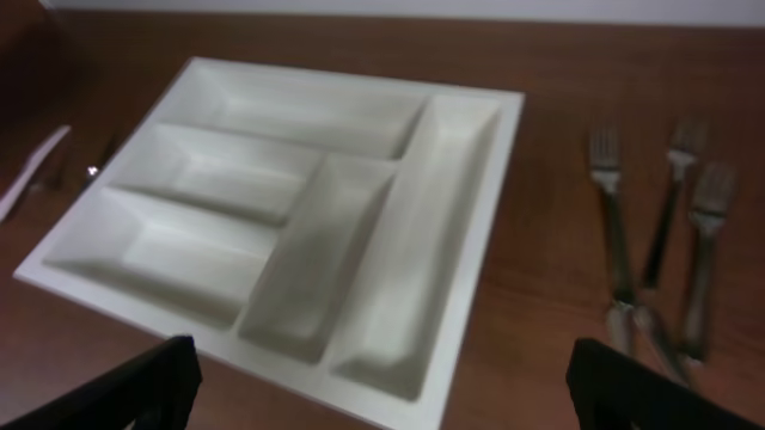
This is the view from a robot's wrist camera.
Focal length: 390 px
Question: need to line the fingers up with the fork seen at <713, 192>, which way, left or right?
Answer: right

